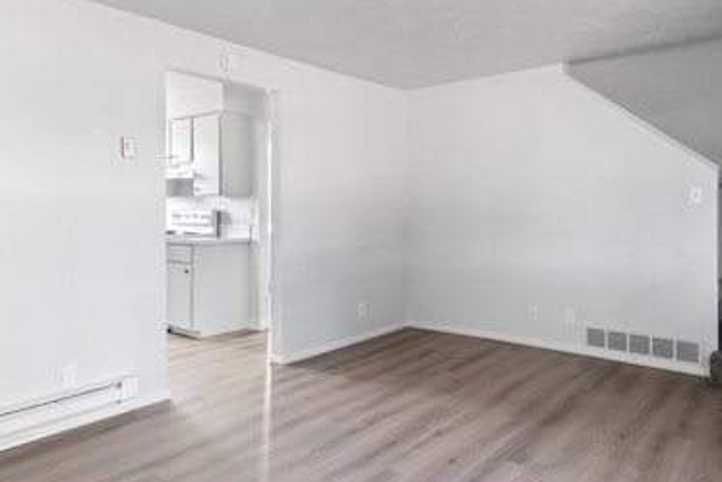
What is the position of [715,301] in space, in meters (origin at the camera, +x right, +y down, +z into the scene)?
(2.62, 0.43, 4.19)

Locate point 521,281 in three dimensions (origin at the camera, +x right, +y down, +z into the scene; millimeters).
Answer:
(1448, 353, 5098)

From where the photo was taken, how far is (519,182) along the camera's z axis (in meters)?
5.05

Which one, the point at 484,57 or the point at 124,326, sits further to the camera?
the point at 484,57

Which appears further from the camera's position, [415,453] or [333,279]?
[333,279]

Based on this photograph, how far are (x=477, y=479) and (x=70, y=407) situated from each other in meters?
2.20

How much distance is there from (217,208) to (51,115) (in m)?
3.09

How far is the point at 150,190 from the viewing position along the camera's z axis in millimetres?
3486

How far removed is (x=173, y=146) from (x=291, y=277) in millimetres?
2607

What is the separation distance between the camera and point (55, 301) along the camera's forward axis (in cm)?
310

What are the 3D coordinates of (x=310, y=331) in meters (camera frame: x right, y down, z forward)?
(-0.43, 0.76, 4.79)

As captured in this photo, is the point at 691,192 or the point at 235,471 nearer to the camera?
the point at 235,471

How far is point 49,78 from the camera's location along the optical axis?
9.82ft

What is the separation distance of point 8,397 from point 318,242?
2.52 meters

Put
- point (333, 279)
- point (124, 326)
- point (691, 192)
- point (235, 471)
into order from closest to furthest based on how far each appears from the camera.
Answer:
1. point (235, 471)
2. point (124, 326)
3. point (691, 192)
4. point (333, 279)

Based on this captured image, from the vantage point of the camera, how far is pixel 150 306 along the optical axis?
3547 mm

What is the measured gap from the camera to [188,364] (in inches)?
176

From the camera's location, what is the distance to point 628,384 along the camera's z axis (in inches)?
159

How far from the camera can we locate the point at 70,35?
3.07 meters

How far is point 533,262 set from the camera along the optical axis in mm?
5024

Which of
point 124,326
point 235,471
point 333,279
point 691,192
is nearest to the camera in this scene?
point 235,471

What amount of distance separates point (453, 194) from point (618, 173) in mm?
1494

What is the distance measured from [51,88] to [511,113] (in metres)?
3.69
